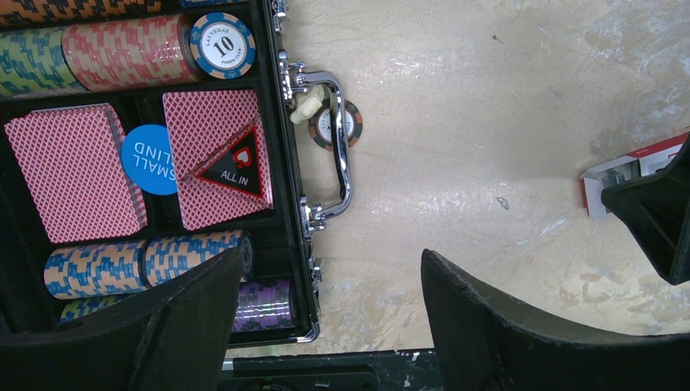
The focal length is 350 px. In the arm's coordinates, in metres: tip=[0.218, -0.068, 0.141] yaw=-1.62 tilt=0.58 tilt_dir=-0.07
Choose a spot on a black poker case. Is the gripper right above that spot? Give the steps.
Black poker case: at (22, 243)
Spot straight below the gripper: (336, 185)
Error right in the picture ≈ -0.217 m
Error up in the picture ≈ -0.034 m
Picture right, in the arm's axes = (cos(yaw), sin(yaw)) = (cos(-1.62), sin(-1.62)) = (-0.049, -0.999)
Picture up, in the arm's axes = (-sin(yaw), cos(yaw)) = (0.999, -0.049)
Move = error right · picture right + error up · picture up = -0.217 · (-0.049, -0.999) + (-0.034) · (0.999, -0.049) = (-0.023, 0.218) m
New position = tip + move = (0.218, -0.068) + (-0.023, 0.218) = (0.195, 0.150) m
Distance to move = √((-0.023)² + 0.218²) = 0.219 m
Lined up (within 0.02 m)? 0.219 ≥ 0.02, so no
